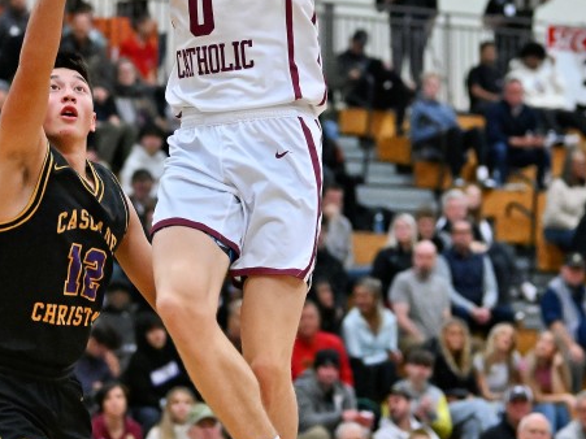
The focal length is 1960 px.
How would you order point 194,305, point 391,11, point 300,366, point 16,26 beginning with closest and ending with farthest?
point 194,305 < point 300,366 < point 16,26 < point 391,11

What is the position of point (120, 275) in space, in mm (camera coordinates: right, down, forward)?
(-1330, 434, 15171)

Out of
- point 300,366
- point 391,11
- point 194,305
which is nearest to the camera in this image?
point 194,305

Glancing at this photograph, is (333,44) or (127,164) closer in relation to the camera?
(127,164)

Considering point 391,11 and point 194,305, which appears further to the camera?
point 391,11

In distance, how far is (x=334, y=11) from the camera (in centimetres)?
2256

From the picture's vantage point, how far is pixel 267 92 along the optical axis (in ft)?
19.6

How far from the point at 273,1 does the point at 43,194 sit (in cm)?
96

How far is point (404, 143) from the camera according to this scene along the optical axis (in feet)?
66.2

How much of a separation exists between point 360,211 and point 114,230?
1200cm

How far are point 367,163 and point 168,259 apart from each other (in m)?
14.1

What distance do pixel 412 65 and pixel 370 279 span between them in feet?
24.3

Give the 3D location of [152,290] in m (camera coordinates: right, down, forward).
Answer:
(-0.45, 0.23, 6.28)

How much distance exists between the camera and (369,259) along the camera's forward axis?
17866 mm

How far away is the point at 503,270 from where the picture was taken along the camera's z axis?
57.6 ft

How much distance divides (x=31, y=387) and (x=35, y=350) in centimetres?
12

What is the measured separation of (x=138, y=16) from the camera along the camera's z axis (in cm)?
1952

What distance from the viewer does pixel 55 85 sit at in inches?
250

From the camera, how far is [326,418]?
1349 cm

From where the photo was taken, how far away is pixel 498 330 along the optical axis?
1547cm

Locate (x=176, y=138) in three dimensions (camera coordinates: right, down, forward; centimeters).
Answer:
(-37, -25, 614)

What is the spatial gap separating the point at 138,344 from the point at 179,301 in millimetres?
8444

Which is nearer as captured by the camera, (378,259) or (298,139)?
(298,139)
